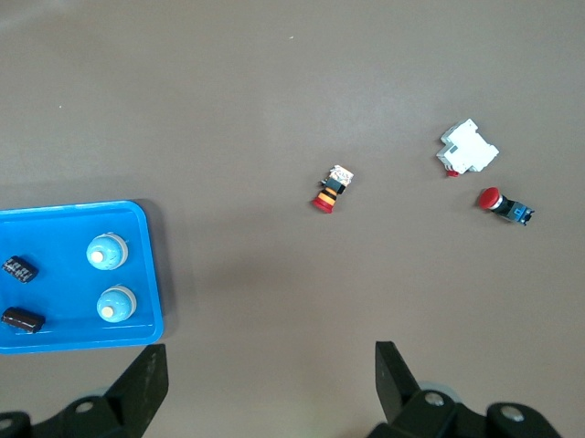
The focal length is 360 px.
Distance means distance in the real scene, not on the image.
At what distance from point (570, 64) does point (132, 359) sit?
0.922 metres

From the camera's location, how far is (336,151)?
59.6 centimetres

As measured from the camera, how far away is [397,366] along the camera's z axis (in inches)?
4.92

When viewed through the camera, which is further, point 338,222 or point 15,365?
point 15,365

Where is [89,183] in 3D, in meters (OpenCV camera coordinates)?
(-0.361, -0.064, 0.617)

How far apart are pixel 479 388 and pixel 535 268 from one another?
9.76 inches

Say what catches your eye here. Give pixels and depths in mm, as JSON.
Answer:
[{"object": "red-capped blue switch", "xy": [503, 204], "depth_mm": 574}, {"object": "red-and-orange striped push button", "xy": [330, 189], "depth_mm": 583}, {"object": "white breaker block", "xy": [469, 150], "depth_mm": 557}]

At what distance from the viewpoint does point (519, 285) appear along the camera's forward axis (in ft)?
2.053

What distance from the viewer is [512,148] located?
1.923ft

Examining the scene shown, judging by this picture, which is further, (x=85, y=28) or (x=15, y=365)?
(x=15, y=365)

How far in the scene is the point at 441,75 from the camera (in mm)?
570

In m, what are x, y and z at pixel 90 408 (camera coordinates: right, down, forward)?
(-0.060, 0.055, 0.102)

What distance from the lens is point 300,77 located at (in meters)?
0.577

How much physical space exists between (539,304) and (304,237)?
1.445ft

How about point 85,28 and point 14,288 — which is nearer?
point 85,28

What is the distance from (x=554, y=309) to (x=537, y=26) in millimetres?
482

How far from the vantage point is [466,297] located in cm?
63.2

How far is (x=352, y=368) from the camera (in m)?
0.662
